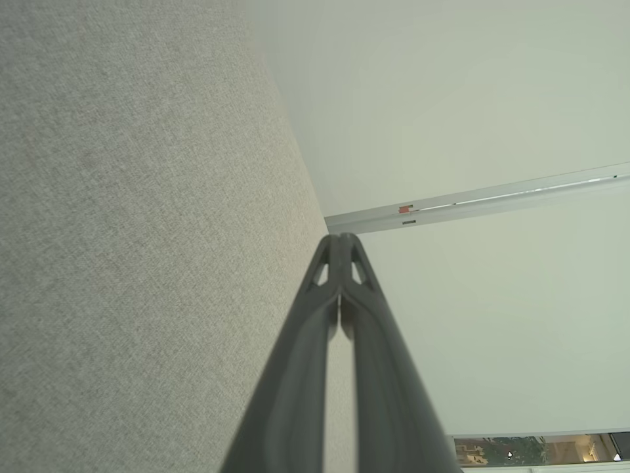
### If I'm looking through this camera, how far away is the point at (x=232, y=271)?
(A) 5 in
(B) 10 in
B

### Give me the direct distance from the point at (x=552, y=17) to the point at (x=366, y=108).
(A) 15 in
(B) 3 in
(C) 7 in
A

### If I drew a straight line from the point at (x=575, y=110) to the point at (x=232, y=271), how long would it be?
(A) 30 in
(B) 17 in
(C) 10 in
A

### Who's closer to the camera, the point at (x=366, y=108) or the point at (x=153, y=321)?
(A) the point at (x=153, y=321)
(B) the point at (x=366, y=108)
A

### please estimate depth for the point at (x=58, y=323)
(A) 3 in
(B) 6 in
B

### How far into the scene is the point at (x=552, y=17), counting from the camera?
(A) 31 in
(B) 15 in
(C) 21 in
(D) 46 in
C

